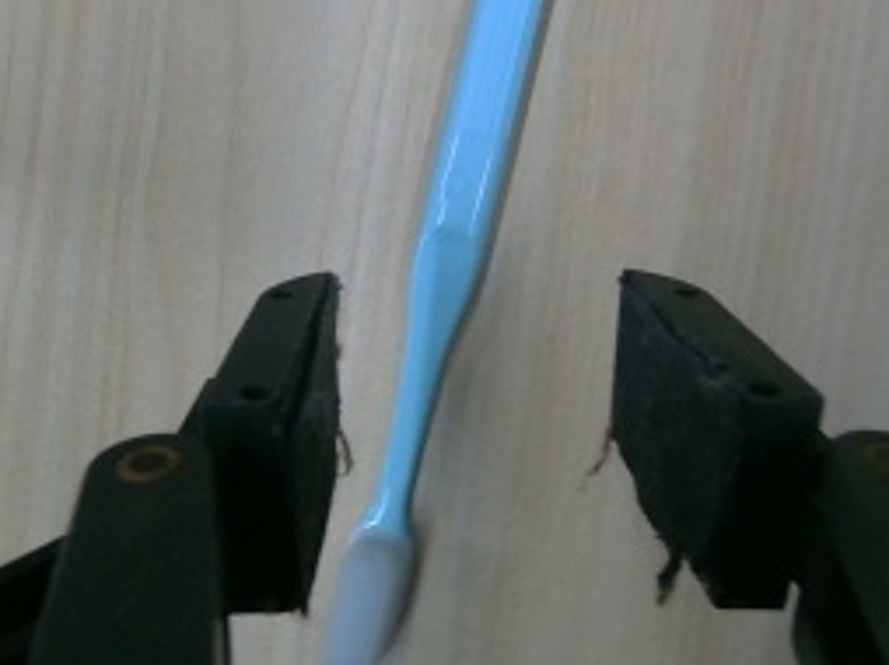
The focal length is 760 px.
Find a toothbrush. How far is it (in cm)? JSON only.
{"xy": [467, 208], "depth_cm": 13.9}
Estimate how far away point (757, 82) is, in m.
0.129
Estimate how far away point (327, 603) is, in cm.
14.3
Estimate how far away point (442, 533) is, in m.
0.138
